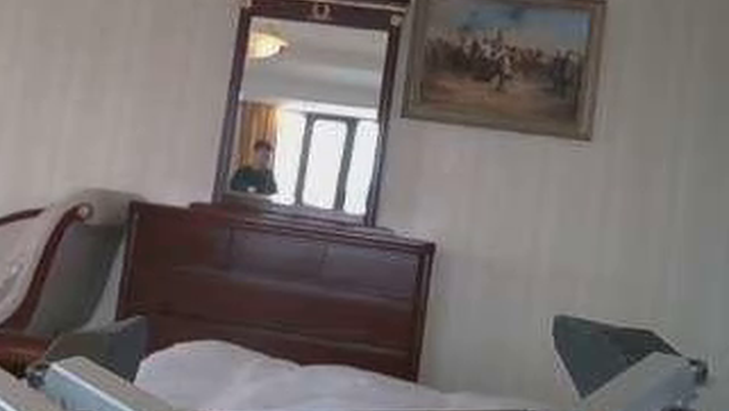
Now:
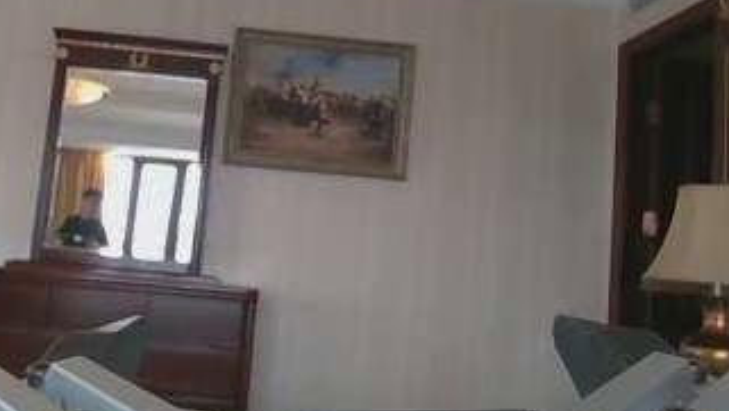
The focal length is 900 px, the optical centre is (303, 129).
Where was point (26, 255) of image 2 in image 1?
[208, 198]
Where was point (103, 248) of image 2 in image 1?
[277, 197]
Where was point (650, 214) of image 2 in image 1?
out of view
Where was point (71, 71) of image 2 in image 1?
[254, 21]
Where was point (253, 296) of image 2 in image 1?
[429, 249]
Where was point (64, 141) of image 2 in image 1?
[244, 92]
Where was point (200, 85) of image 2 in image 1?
[382, 38]
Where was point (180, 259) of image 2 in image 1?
[355, 211]
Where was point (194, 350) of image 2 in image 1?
[369, 300]
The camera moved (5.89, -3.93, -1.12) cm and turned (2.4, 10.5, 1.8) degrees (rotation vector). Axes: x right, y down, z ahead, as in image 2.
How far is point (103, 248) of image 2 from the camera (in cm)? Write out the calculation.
In image 1: (277, 197)
Lens distortion: small
Without the rotation = (277, 197) rotated by (-2.4, -10.5, -1.8) degrees = (112, 241)
Parallax in x = 112 - 103 = 9 px, too small to triangulate
Depth by eye ≈ 376.4 cm
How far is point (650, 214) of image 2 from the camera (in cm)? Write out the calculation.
In image 1: out of view, so can't triangulate
Depth by eye ≈ 385.6 cm
